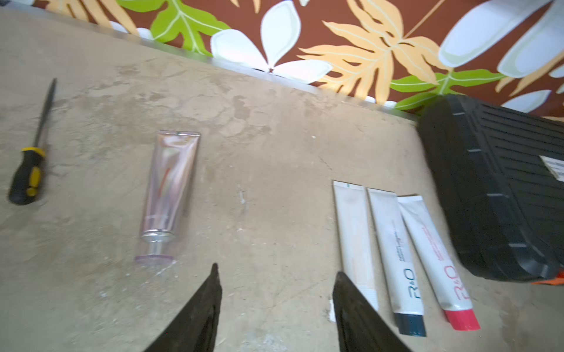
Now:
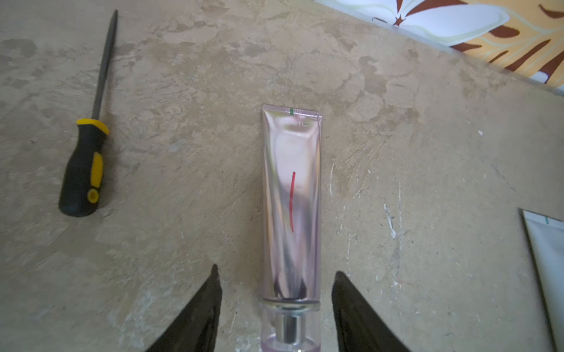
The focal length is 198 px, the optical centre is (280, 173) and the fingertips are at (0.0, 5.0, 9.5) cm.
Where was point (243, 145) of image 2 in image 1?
[142, 156]
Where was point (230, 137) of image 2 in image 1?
[133, 152]
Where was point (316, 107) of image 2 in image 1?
[198, 129]
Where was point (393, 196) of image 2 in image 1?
[245, 179]
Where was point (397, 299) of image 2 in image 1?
[240, 238]
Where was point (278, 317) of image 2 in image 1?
[145, 242]
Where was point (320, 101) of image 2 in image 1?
[201, 125]
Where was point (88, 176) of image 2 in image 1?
[28, 180]
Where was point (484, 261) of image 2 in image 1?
[303, 212]
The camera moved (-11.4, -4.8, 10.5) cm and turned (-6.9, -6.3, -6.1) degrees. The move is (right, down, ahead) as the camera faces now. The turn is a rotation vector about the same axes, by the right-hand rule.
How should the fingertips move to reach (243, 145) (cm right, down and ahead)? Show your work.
In image 1: (142, 156)
Lens distortion: small
Without the rotation = (142, 156) rotated by (6.9, 6.3, 6.1) degrees = (173, 121)
Shift in x = 173 - 243 = -70 px
Pixels from centre = 173 - 280 = -107 px
Depth = (focal length * move right - pixels from centre * move ahead) / shift = (198 * (-11.4) - (-107) * 10.5) / (-70) = (-2257.2 - (-1123.5)) / (-70) = -1133.7 / (-70) = 16.2 cm
Right of the camera = (x - centre x) * depth / focal length = (243 - 280) * 16.2 / 198 = -3.0 cm
Down from the camera = (y - centre y) * depth / focal length = (145 - 173) * 16.2 / 198 = -2.3 cm
From the fingertips = (right, down, depth) - fingertips = (-3.0, -2.3, 16.2) - (0.0, 5.0, 9.5) = (-3.0, -7.3, 6.7) cm
Would the fingertips close on that exact spot? no
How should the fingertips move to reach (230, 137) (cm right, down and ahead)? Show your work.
In image 1: (133, 152)
Lens distortion: small
Without the rotation = (133, 152) rotated by (6.9, 6.3, 6.1) degrees = (165, 116)
Shift in x = 165 - 230 = -65 px
Pixels from centre = 165 - 280 = -115 px
Depth = (focal length * move right - pixels from centre * move ahead) / shift = (198 * (-11.4) - (-115) * 10.5) / (-65) = (-2257.2 - (-1207.5)) / (-65) = -1049.7 / (-65) = 16.1 cm
Right of the camera ≈ -4.1 cm
Down from the camera ≈ -2.7 cm
From the fingertips = (right, down, depth) - fingertips = (-4.1, -2.7, 16.1) - (0.0, 5.0, 9.5) = (-4.1, -7.7, 6.6) cm
Would the fingertips close on that exact spot? no
